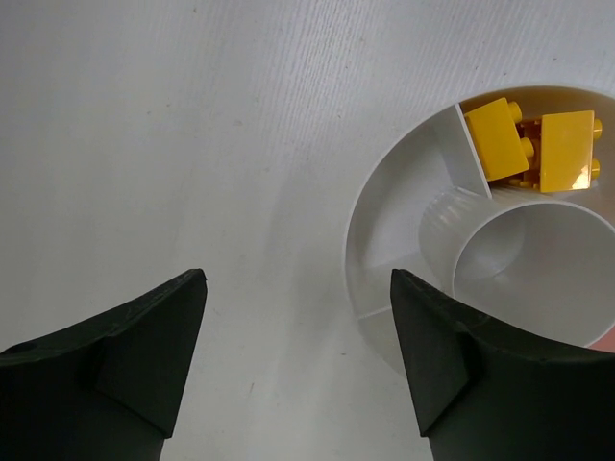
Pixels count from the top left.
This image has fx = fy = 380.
Camera-to-point 485,399 range?
Answer: 7.0 cm
Can you tell how far point 479,359 is from the camera?
Answer: 7.3 cm
quick check: point 34,427 or point 543,96 closer to cam?
Answer: Point 34,427
I'm trying to tell which is farther from the camera, point 559,77 or point 71,362.
Answer: Point 559,77
Looking at this photo, what's the depth of point 366,147?
Answer: 24.9 cm
